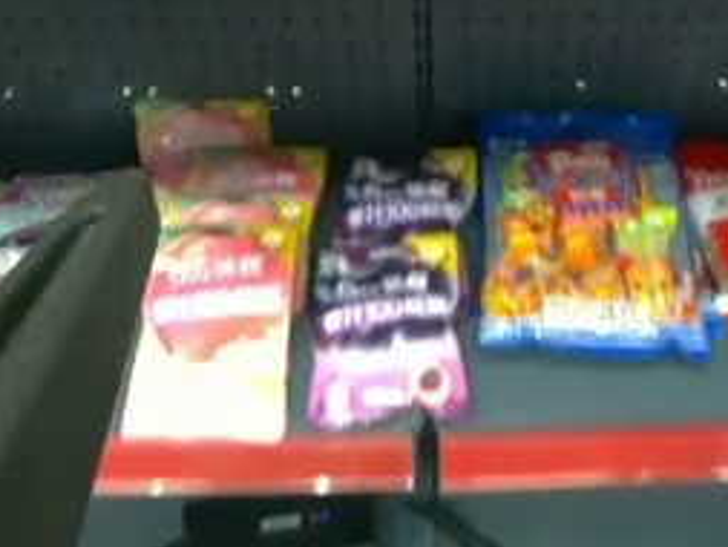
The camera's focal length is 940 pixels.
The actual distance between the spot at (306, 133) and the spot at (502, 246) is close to 8.9 inches.
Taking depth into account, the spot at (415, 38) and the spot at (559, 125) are 5.4 inches apart.
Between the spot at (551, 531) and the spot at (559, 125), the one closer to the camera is the spot at (559, 125).
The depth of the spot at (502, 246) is 27.4 inches.
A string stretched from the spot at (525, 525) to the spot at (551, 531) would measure 1.1 inches.
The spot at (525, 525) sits 39.2 inches from the camera.
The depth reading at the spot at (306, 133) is 32.7 inches.
